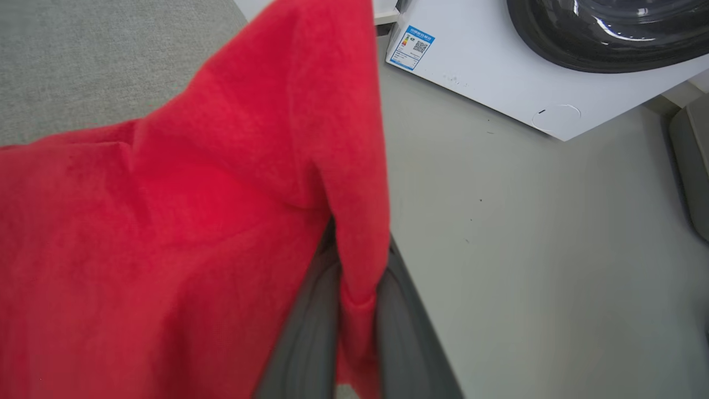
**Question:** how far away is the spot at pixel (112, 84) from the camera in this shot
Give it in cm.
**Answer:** About 16.6 cm

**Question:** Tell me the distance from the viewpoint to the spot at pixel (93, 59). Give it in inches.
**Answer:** About 6.6 in

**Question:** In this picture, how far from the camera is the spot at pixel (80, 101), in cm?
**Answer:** About 15.8 cm

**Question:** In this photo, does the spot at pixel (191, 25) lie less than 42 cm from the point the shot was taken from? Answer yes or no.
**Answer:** Yes

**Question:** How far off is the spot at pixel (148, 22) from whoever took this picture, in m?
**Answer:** About 0.195 m

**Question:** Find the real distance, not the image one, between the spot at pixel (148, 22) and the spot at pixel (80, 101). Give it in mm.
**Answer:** About 82 mm

